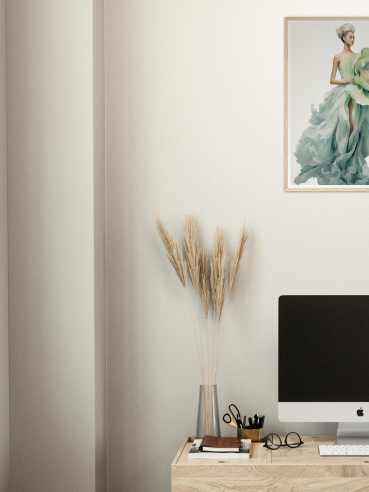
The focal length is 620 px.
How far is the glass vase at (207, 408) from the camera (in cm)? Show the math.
Opposite edges: (205, 385), (208, 434)
Real size parallel to the image plane ≈ 16.9 cm
Apparent size = √((208 − 205)² + (434 − 385)²) = 49 px
Distance from the camera = focal length × real size / apparent size = 620 × 16.9 / 49 = 213.8 cm
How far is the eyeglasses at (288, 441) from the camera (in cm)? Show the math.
Opposite edges: (264, 442), (302, 440)
Real size parallel to the image plane ≈ 12.9 cm
Apparent size = √((302 − 264)² + (442 − 440)²) = 38 px
Distance from the camera = focal length × real size / apparent size = 620 × 12.9 / 38 = 210.5 cm
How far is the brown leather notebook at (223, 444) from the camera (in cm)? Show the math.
Opposite edges: (200, 443), (242, 444)
Real size parallel to the image plane ≈ 13.3 cm
Apparent size = √((242 − 200)² + (444 − 443)²) = 42 px
Distance from the camera = focal length × real size / apparent size = 620 × 13.3 / 42 = 196.3 cm
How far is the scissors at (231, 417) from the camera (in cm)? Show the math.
Opposite edges: (232, 403), (232, 425)
Real size parallel to the image plane ≈ 7.7 cm
Apparent size = 425 − 403 = 22 px
Distance from the camera = focal length × real size / apparent size = 620 × 7.7 / 22 = 217.0 cm
